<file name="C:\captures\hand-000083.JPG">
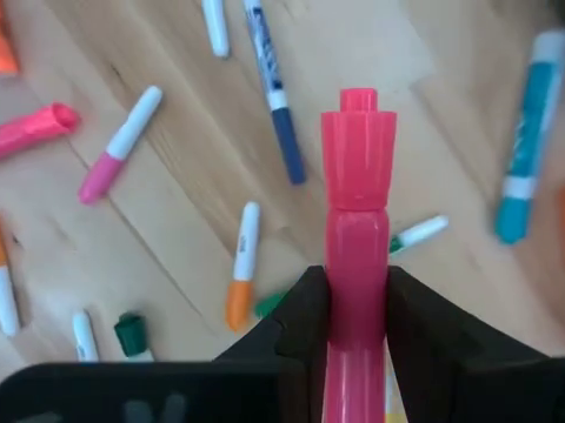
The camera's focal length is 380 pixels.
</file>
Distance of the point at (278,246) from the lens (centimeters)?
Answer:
Estimated at 25.4 centimeters.
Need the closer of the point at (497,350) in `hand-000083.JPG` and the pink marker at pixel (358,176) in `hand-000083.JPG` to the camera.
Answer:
The point at (497,350) in `hand-000083.JPG` sits closer.
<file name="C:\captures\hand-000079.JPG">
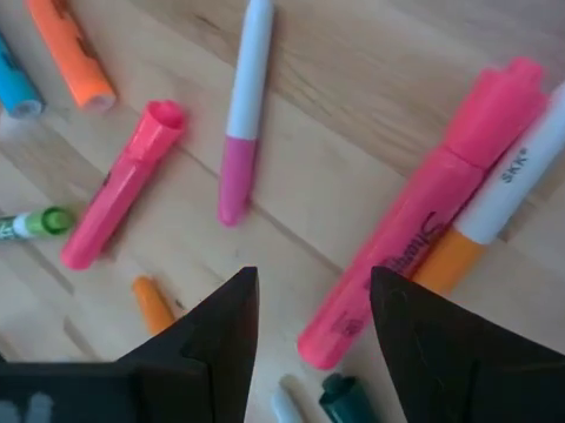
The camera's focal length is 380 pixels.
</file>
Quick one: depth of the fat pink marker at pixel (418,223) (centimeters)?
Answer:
11.9 centimeters.
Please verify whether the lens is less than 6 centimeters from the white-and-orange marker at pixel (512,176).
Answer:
no
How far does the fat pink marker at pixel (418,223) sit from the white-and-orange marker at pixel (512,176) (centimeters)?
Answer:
Just about 2.9 centimeters.
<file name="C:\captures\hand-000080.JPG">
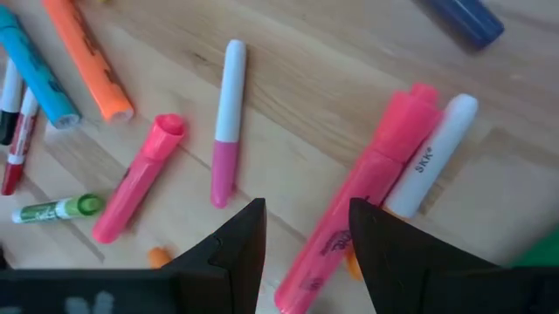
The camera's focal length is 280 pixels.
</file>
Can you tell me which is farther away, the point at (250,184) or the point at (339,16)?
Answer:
The point at (250,184), by depth.
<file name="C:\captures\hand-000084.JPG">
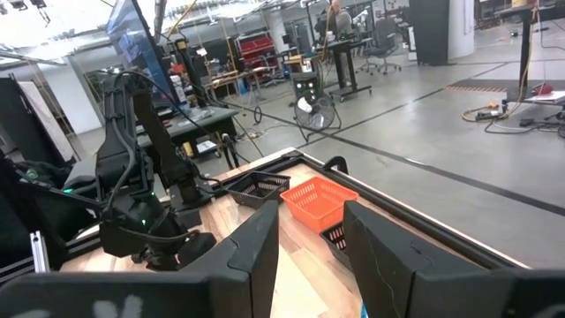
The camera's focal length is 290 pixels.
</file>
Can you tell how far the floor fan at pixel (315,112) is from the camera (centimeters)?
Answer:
It's about 380.9 centimeters away.
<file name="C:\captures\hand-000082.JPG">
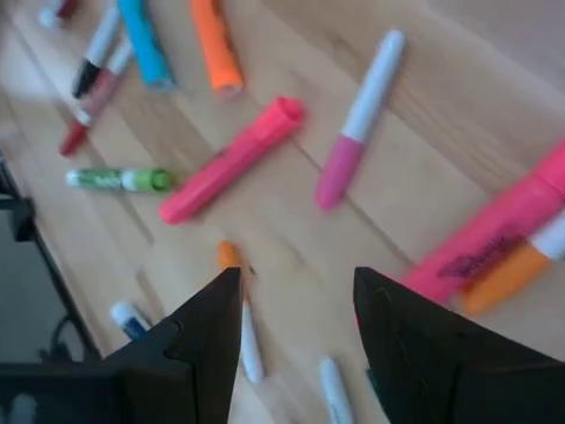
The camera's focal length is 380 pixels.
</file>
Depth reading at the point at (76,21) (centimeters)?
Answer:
33.0 centimeters.
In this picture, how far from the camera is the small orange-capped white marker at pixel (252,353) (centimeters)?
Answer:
It's about 23.2 centimeters away.
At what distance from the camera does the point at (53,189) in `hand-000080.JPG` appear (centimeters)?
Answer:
Roughly 25.7 centimeters from the viewpoint.
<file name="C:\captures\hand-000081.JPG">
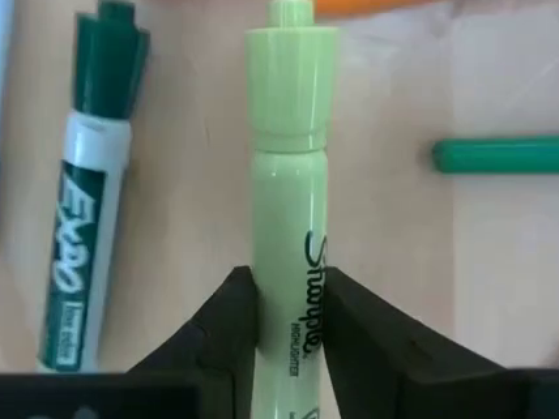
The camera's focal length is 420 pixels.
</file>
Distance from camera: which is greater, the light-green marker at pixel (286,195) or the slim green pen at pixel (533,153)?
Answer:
The slim green pen lies farther out.
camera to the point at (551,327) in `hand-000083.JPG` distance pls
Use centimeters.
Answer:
That's 23.5 centimeters.
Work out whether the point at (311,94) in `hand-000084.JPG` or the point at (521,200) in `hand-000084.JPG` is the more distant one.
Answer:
The point at (311,94) in `hand-000084.JPG` is the more distant one.
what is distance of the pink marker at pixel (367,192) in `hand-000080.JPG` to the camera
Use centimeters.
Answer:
Roughly 11.5 centimeters.
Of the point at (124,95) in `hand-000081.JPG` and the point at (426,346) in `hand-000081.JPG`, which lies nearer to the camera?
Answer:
Pretty sure it's the point at (426,346) in `hand-000081.JPG`.
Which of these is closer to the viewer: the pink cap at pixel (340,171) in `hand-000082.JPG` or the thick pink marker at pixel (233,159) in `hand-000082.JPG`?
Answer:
The pink cap, it seems.
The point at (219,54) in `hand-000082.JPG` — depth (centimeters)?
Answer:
Depth: 22.2 centimeters.
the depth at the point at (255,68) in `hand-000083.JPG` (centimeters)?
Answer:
Estimated at 23.7 centimeters.
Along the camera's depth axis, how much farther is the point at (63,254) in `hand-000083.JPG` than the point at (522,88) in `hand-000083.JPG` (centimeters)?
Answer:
Around 6.2 centimeters deeper.
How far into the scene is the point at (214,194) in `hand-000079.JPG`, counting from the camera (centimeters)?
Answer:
Depth: 17.4 centimeters.
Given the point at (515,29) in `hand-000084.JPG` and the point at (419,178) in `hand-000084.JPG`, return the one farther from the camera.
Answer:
Farther: the point at (515,29) in `hand-000084.JPG`
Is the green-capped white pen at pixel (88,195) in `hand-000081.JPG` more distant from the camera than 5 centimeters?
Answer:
yes
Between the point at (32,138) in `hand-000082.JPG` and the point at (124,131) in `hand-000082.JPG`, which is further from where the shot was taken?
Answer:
Probably the point at (32,138) in `hand-000082.JPG`.
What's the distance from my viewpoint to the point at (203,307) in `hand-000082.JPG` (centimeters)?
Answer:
Maybe 7.9 centimeters.
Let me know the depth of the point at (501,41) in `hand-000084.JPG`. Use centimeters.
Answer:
Roughly 496.9 centimeters from the viewpoint.
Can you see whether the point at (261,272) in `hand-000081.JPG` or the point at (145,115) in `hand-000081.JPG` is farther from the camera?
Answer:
I'd go with the point at (145,115) in `hand-000081.JPG`.
